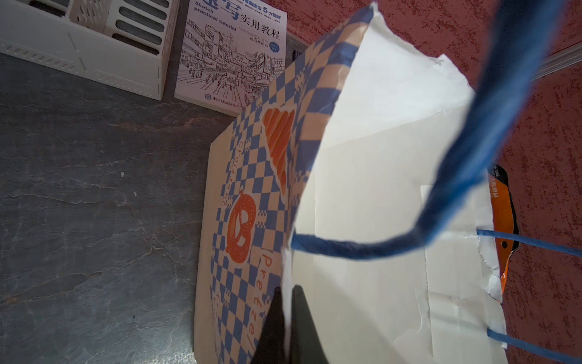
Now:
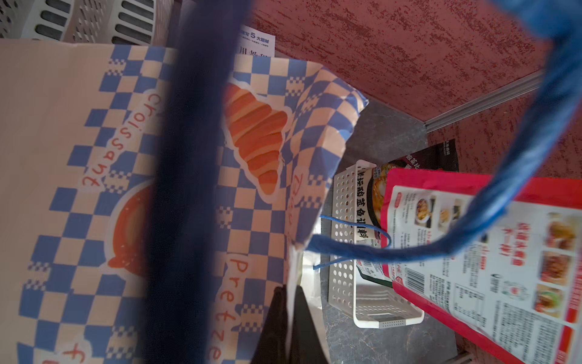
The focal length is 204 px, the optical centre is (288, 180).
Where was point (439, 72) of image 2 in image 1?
hidden
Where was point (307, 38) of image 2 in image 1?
[317, 18]
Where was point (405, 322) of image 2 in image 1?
hidden
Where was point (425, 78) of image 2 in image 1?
hidden
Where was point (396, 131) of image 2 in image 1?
hidden
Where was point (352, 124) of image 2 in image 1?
moved
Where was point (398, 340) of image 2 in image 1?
hidden
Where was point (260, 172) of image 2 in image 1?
moved
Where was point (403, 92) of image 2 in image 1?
hidden
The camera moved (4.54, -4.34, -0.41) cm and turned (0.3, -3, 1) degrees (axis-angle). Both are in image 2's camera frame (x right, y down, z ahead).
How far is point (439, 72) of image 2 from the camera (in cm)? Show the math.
Match in image 1: hidden, so can't triangulate
Depth by eye ≈ 58.2 cm
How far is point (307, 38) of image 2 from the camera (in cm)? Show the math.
Match in image 1: (317, 18)
Lens distortion: small, but non-square pixels can throw off triangulation
Depth by eye ≈ 49.5 cm
